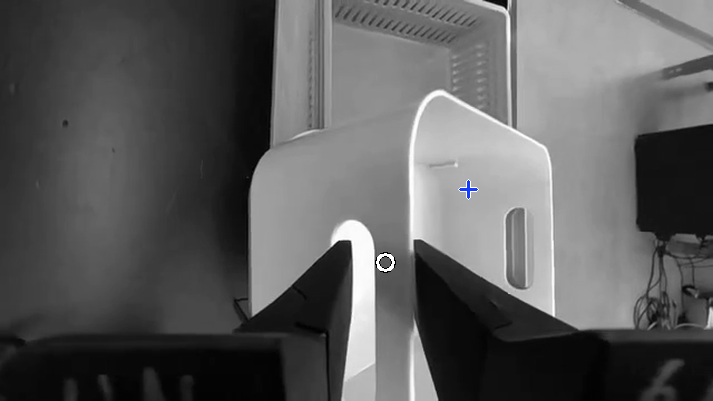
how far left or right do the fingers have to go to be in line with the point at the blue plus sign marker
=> Right 6.1 centimetres.
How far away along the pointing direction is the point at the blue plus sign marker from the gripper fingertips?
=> 12.1 centimetres.
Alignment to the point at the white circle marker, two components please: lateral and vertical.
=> Left 0.2 centimetres, up 0.3 centimetres.
